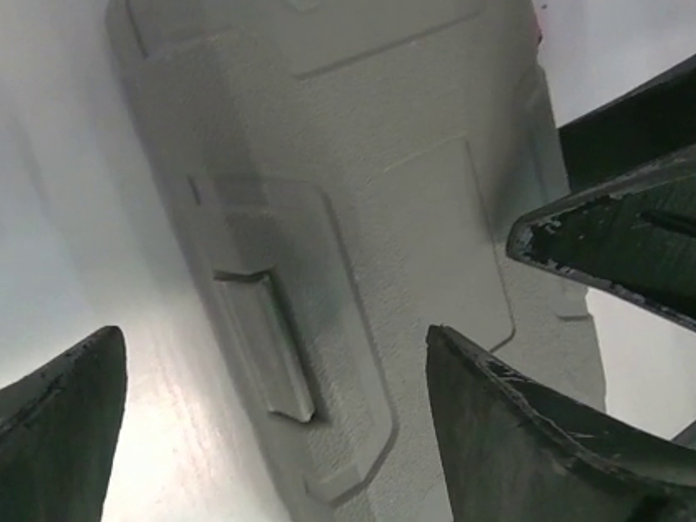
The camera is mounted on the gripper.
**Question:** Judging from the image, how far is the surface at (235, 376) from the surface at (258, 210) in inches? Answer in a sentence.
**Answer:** The distance of the surface at (235, 376) from the surface at (258, 210) is about 2.8 in.

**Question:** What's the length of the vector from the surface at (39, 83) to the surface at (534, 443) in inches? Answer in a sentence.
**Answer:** distance from the surface at (39, 83) to the surface at (534, 443) is roughly 5.7 in

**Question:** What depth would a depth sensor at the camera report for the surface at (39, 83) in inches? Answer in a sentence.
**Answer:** Looking through the camera, the surface at (39, 83) is about 6.3 in away.

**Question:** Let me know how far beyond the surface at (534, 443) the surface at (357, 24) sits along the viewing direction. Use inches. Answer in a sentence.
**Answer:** The offset in depth of the surface at (357, 24) relative to the surface at (534, 443) is 2.8 in.

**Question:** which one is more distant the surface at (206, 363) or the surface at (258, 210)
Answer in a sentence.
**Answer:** Looking at the surface at (206, 363) and the surface at (258, 210), the one further back is the surface at (206, 363).

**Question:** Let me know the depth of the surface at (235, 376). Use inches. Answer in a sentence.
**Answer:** From the viewpoint of this photo, the surface at (235, 376) is 7.8 in away.

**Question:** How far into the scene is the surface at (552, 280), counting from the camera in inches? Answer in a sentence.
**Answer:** The depth of the surface at (552, 280) is 8.5 in.

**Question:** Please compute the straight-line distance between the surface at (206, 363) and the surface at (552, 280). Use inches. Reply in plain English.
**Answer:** Straight-line distance, the surface at (206, 363) to the surface at (552, 280): 4.5 in.

